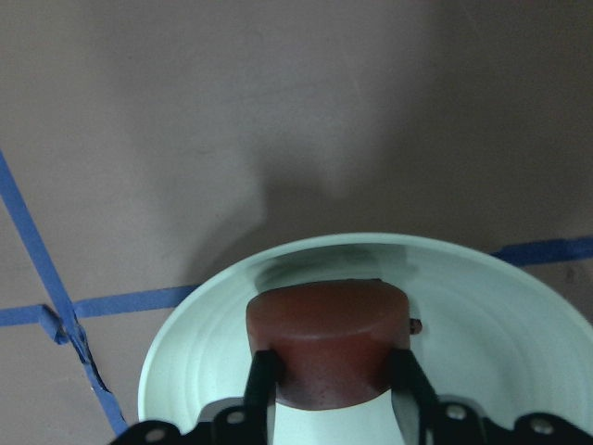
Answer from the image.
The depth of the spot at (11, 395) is 234 millimeters.
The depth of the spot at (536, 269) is 169 millimeters.
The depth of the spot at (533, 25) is 139 millimeters.
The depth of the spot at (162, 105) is 163 millimeters.
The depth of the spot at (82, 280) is 199 millimeters.
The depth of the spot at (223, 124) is 163 millimeters.
